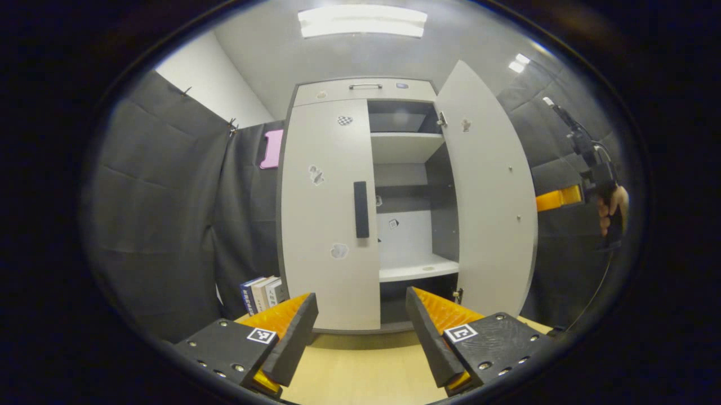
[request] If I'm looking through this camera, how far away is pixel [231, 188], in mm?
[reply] 956 mm
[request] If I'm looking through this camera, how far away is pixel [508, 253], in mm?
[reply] 253 mm
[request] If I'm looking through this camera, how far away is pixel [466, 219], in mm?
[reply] 430 mm
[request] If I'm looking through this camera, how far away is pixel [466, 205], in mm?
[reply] 428 mm
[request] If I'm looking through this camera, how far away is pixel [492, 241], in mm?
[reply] 310 mm
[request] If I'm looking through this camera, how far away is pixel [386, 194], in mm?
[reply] 764 mm
